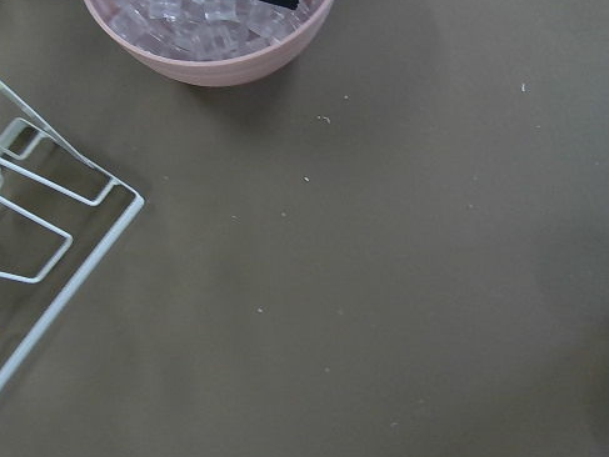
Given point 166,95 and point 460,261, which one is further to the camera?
point 166,95

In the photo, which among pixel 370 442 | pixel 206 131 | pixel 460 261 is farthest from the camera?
pixel 206 131

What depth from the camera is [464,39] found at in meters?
0.495

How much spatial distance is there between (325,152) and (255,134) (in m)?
0.060

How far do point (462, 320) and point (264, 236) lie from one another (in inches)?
6.34

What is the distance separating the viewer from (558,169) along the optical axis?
0.464 meters

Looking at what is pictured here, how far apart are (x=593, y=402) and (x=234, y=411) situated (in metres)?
0.254

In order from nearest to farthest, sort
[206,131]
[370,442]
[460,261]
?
[370,442] < [460,261] < [206,131]

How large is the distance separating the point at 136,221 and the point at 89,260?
0.047 m

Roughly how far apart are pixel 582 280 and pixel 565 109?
141 millimetres

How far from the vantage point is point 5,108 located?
48.8 cm

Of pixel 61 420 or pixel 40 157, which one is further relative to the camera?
pixel 40 157

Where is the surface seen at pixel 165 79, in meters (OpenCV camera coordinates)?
(-0.119, -0.128, 0.493)

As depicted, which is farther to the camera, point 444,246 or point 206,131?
point 206,131

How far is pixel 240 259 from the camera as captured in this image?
0.451 metres

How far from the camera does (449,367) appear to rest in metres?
0.427

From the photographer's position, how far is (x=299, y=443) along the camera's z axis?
416mm

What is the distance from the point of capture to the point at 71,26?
19.99 inches

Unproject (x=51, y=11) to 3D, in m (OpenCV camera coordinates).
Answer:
(-0.228, -0.196, 0.513)

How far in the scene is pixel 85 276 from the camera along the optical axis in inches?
17.73

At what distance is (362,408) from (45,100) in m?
0.361

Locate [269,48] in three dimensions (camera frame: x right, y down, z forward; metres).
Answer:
(-0.024, -0.124, 0.395)

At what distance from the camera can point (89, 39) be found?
0.504 meters
